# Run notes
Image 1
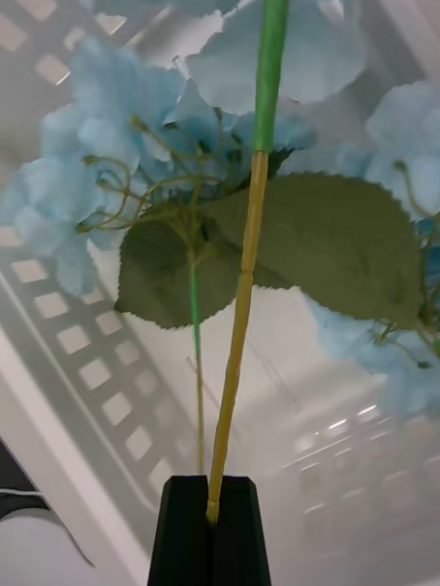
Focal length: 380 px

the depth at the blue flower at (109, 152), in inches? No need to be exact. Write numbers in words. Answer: Seven inches
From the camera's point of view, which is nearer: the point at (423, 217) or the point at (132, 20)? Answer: The point at (423, 217)
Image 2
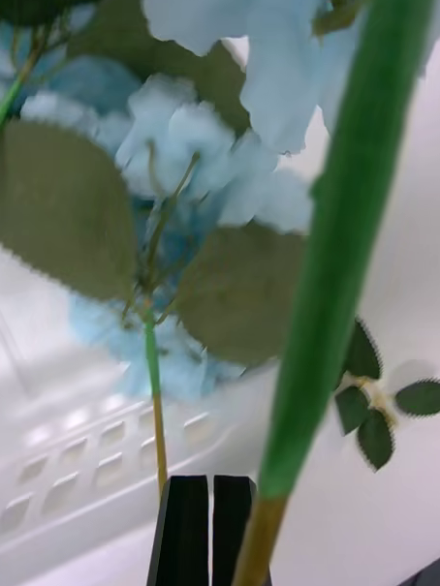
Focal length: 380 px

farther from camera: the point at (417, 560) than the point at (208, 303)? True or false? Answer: True
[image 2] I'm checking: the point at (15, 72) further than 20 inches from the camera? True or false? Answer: False
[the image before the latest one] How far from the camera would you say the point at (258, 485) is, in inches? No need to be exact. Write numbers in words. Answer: Eleven inches
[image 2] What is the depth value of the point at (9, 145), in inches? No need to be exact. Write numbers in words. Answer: Seven inches
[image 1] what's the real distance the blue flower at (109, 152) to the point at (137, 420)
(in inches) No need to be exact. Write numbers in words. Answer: Six inches
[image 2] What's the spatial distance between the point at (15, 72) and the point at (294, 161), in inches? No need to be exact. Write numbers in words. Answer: Seven inches
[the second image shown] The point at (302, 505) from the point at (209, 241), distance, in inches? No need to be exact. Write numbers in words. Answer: Nine inches
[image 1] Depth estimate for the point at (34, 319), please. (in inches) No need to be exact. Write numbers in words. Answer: Eight inches
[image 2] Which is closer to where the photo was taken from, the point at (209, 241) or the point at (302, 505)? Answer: The point at (209, 241)
